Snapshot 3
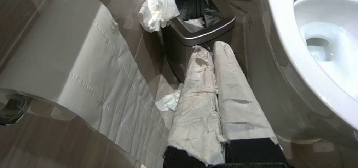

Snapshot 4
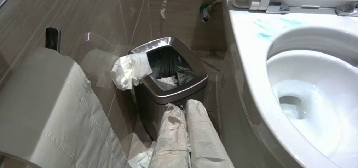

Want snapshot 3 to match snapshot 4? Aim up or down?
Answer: Up
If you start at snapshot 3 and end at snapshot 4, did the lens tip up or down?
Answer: Up
